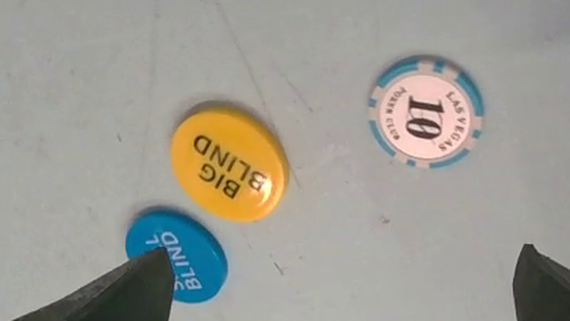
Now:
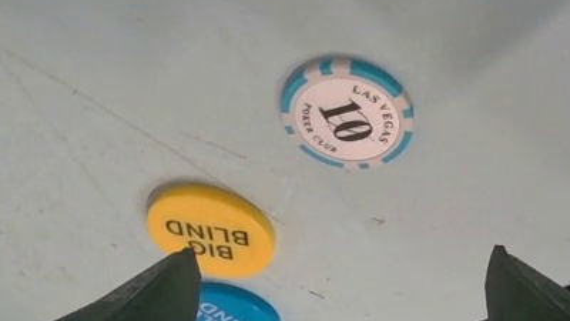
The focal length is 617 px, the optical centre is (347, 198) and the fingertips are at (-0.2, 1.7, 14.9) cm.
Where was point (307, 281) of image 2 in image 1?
[279, 252]
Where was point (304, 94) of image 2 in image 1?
[406, 79]
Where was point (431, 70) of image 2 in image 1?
[514, 108]
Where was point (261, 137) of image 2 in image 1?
[341, 98]
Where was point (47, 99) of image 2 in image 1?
out of view
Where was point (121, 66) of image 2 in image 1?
out of view
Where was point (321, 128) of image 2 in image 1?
[400, 114]
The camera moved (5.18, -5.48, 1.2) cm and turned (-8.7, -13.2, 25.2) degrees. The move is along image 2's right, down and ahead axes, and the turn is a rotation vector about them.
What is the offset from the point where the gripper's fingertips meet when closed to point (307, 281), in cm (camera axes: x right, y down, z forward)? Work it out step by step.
Match in image 1: (279, 252)
Lens distortion: small
Without the rotation = (279, 252) rotated by (8.7, 13.2, -25.2) degrees = (427, 154)
Disparity in y = 154 - 281 = -127 px
Pixels from centre = 154 - 198 = -44 px
Depth = (focal length × move down - pixels from centre × move ahead) / disparity = (617 × (-5.48) - (-44) × 1.2) / (-127) = (-3381.16 - (-52.8)) / (-127) = -3328.36 / (-127) = 26.2 cm
Right of the camera = (x - centre x) × depth / focal length = (307 - 347) × 26.2 / 617 = -1.7 cm
Down from the camera = (y - centre y) × depth / focal length = (281 - 198) × 26.2 / 617 = 3.5 cm
From the fingertips = (right, down, depth) - fingertips = (-1.7, 3.5, 26.2) - (-0.2, 1.7, 14.9) = (-1.5, 1.8, 11.3) cm
Between the fingers? no
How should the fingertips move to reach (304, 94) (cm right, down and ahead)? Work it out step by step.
Match in image 1: (406, 79)
Lens distortion: small
Without the rotation = (406, 79) rotated by (8.7, 13.2, -25.2) degrees = (473, -74)
Disparity in x = 473 - 304 = 169 px
Pixels from centre = 473 - 347 = 126 px
Depth = (focal length × move right - pixels from centre × move ahead) / disparity = (617 × 5.18 - 126 × 1.2) / 169 = (3196.06 - 151.2) / 169 = 3044.86 / 169 = 18.0 cm
Right of the camera = (x - centre x) × depth / focal length = (304 - 347) × 18.0 / 617 = -1.3 cm
Down from the camera = (y - centre y) × depth / focal length = (94 - 198) × 18.0 / 617 = -3.0 cm
From the fingertips = (right, down, depth) - fingertips = (-1.3, -3.0, 18.0) - (-0.2, 1.7, 14.9) = (-1.1, -4.7, 3.1) cm
Between the fingers? no
